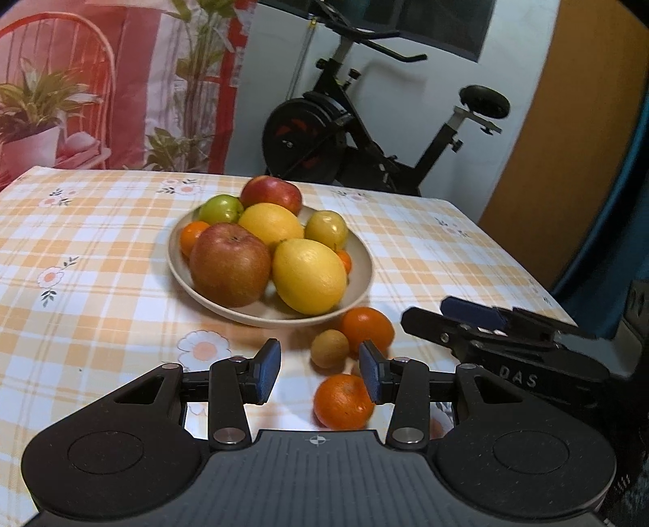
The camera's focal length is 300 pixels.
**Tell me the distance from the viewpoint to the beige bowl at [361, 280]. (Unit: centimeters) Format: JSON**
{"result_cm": 28.3}

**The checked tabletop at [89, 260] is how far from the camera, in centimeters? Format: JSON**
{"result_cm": 23.6}

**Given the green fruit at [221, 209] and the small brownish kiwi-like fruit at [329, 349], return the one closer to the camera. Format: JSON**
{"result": "small brownish kiwi-like fruit"}

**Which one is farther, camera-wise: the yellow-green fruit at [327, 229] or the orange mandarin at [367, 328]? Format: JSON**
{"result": "yellow-green fruit"}

